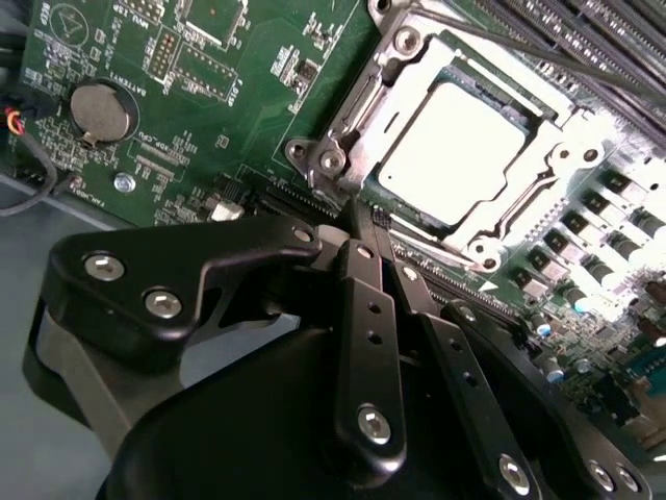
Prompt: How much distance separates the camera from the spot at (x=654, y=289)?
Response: Relative to the camera, the spot at (x=654, y=289) sits at a depth of 17.9 centimetres.

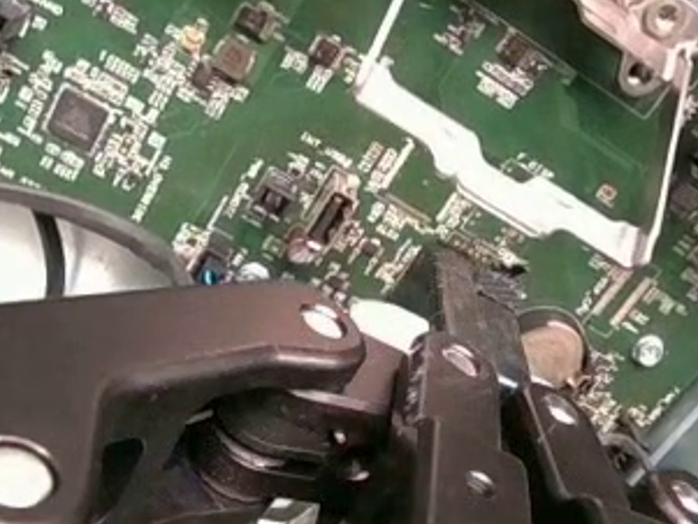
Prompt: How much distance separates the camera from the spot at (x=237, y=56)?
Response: Relative to the camera, the spot at (x=237, y=56) sits at a depth of 20.3 centimetres.

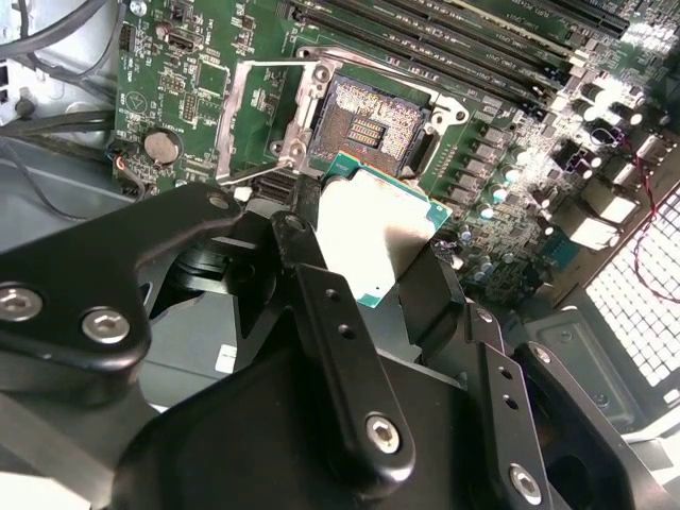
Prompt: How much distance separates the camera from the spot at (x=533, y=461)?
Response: Relative to the camera, the spot at (x=533, y=461) sits at a depth of 7.3 centimetres.

